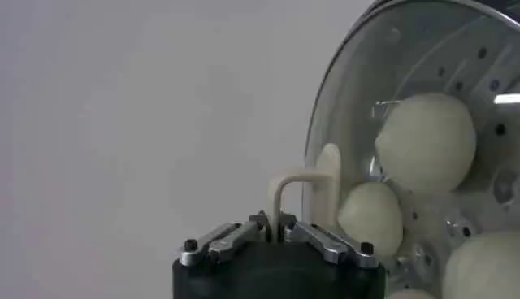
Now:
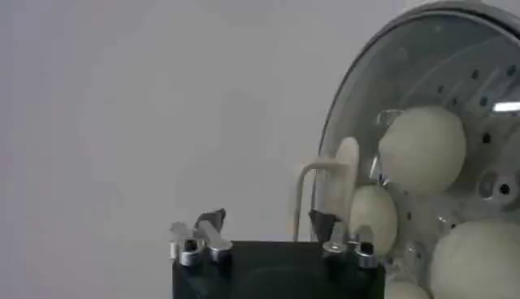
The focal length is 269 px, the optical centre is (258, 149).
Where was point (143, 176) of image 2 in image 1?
[141, 175]
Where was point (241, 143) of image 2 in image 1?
[241, 131]
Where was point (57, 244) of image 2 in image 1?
[62, 250]
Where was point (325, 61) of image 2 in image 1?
[326, 31]
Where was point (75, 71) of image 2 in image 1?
[54, 68]
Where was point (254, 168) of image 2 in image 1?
[258, 156]
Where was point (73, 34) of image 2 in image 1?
[44, 27]
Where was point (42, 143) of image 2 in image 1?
[31, 149]
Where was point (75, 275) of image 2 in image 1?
[86, 279]
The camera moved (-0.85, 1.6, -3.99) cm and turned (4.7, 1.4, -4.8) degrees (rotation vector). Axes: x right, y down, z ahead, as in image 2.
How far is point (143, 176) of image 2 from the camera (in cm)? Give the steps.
Match in image 1: (141, 175)
Lens distortion: small
Corrected for the turn = (141, 175) rotated by (-4.7, -1.4, 4.8) degrees = (129, 187)
Shift in x = 129 - 143 = -14 px
Pixels from centre = 129 - 258 = -129 px
Depth = (focal length * move right - pixels from centre * move ahead) / shift = (269 * (-0.85) - (-129) * (-3.99)) / (-14) = (-228.65 - 514.71) / (-14) = -743.36 / (-14) = 53.1 cm
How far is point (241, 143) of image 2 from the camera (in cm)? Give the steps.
Match in image 1: (241, 131)
Lens distortion: small
Corrected for the turn = (241, 131) rotated by (-4.7, -1.4, 4.8) degrees = (235, 151)
Shift in y = 151 - 143 = 8 px, too small to triangulate
Estimated depth: about 53.8 cm
